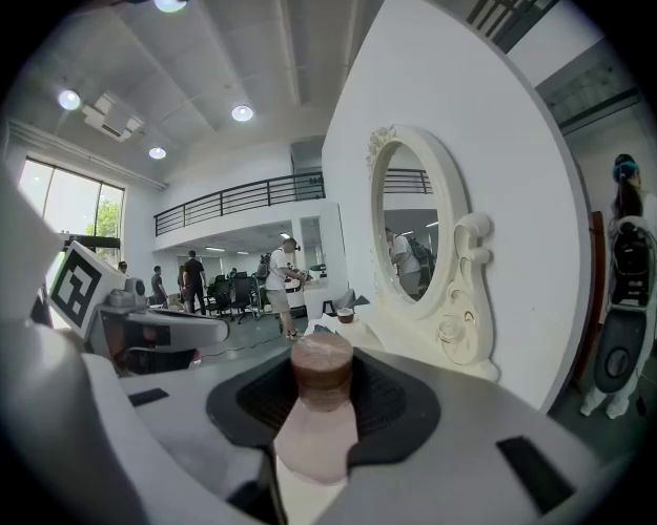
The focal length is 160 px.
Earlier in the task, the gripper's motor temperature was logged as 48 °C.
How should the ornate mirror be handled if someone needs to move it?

Carefully, with two hands, supporting the frame.

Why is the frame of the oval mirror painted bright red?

It isn't red; it's white.

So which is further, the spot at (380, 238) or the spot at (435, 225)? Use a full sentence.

Out of the spot at (380, 238) and the spot at (435, 225), the one further from the camera is the spot at (380, 238).

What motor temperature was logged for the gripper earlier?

48 °C

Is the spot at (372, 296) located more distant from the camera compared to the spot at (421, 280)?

Yes

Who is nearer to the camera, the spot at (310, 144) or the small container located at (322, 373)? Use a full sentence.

Measured from the camera, the closer of the spot at (310, 144) and the small container located at (322, 373) is the small container located at (322, 373).

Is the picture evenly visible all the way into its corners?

No, the wide-angle view fades to black at the corners.

